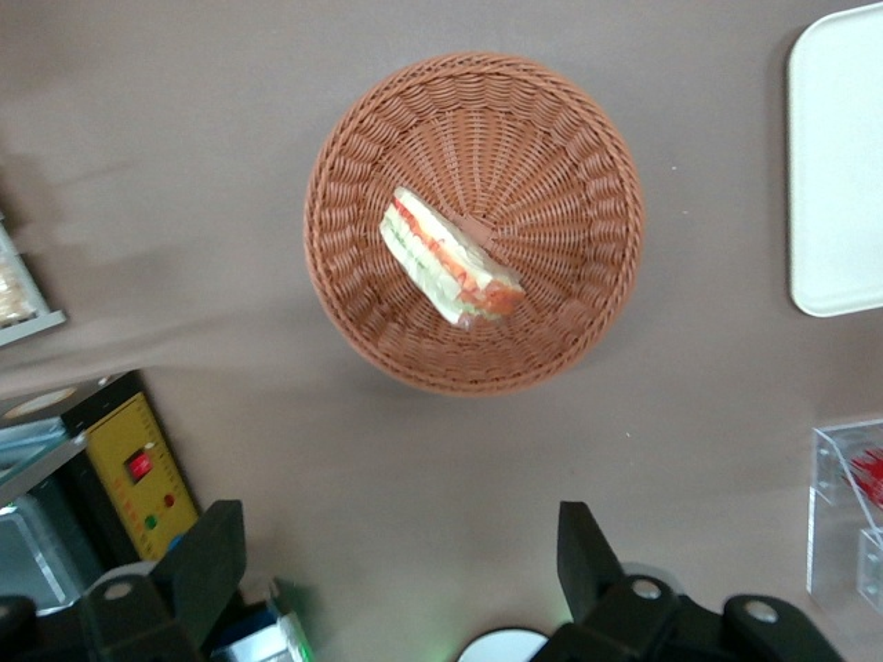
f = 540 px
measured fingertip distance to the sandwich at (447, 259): 27.7cm
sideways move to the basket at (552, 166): right: 11.1cm
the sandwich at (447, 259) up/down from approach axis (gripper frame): up: 7.0cm
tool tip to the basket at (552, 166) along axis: 34.6cm
